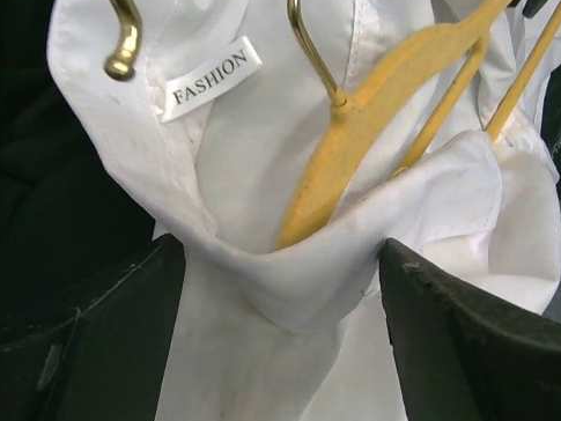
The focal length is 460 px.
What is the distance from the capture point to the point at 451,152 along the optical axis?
0.16 m

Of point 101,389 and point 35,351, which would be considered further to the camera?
point 101,389

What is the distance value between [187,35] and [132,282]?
0.09 metres

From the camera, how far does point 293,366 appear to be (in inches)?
6.10

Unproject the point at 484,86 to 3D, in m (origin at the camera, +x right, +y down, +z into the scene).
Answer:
(0.092, -0.056, 0.201)

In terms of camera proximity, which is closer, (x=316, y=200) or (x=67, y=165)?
(x=316, y=200)

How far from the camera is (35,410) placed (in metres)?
0.07

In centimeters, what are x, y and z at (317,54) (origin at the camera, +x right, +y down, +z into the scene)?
(1.2, -4.9, 14.0)

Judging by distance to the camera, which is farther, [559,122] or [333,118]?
[559,122]

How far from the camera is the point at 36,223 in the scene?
168mm

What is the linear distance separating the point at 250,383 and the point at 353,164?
0.271ft

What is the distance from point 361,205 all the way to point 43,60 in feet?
0.42

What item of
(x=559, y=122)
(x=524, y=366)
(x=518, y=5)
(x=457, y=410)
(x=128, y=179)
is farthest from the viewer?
(x=559, y=122)

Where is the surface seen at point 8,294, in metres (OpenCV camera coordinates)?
(-0.102, 0.031, 0.171)

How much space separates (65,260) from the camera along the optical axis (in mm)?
172

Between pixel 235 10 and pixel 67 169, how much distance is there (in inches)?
3.25

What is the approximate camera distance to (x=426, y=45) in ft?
0.45

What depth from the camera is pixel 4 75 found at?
15.8cm

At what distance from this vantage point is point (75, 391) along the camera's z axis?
78mm

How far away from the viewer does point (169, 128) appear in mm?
151

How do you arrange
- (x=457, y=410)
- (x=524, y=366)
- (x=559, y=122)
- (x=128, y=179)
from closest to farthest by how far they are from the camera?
1. (x=524, y=366)
2. (x=457, y=410)
3. (x=128, y=179)
4. (x=559, y=122)

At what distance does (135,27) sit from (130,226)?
7.3 cm

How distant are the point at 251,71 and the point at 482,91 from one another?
11.5 cm
